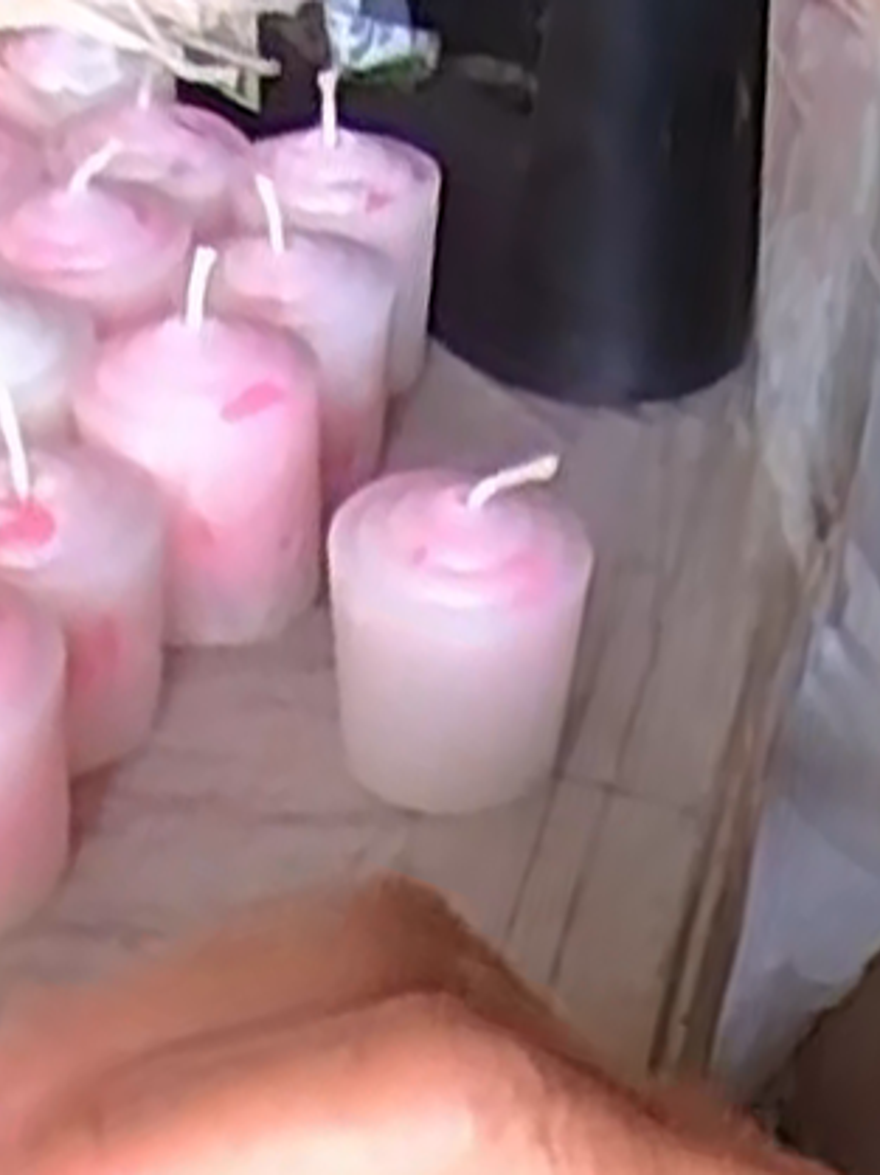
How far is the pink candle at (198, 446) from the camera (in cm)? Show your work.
Endpoints: (144, 325), (277, 635)
Actual size ≈ 5.3 cm
Size in the image = √((277 − 144)² + (635 − 325)²) = 337 px
Focal length ≈ 2220 px
Depth = focal length × actual size ÷ size in the image = 2220 × 5.3 ÷ 337 = 34.9 cm
